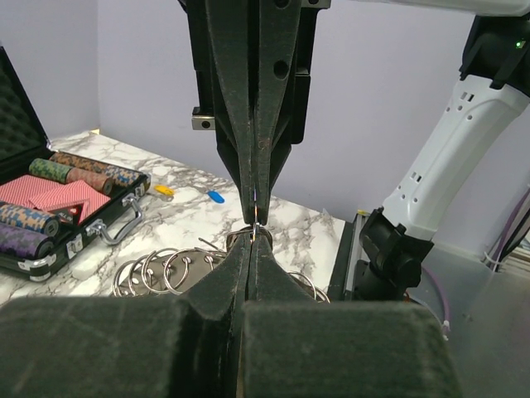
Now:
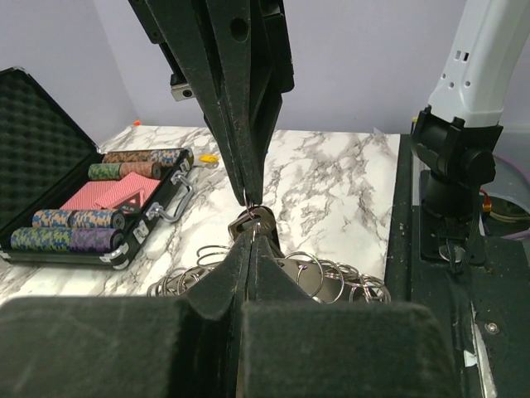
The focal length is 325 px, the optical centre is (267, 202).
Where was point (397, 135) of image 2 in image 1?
[343, 221]
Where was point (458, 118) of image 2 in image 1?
[401, 225]
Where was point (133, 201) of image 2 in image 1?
[74, 210]
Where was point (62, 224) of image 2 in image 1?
out of view
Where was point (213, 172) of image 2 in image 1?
[165, 205]
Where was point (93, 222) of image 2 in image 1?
[21, 221]
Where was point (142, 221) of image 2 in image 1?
[79, 235]
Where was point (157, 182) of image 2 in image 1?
[107, 198]
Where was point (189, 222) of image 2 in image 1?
[128, 249]
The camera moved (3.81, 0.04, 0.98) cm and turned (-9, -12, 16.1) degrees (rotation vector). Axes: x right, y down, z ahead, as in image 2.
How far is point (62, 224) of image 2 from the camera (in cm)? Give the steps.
In image 1: out of view, so can't triangulate
Depth ≈ 49.5 cm
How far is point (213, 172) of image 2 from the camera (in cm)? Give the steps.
In image 1: (165, 205)
Lens distortion: small
With the camera's turn undone = (165, 205) rotated by (9, 12, -16.1) degrees = (233, 173)
Parallax in x = 233 − 213 = 20 px
Pixels from centre = 233 − 267 = -34 px
Depth = (focal length × move right − pixels from centre × move ahead) / parallax = (325 × 3.81 − (-34) × 0.98) / 20 = (1238.25 − (-33.32)) / 20 = 1271.57 / 20 = 63.6 cm
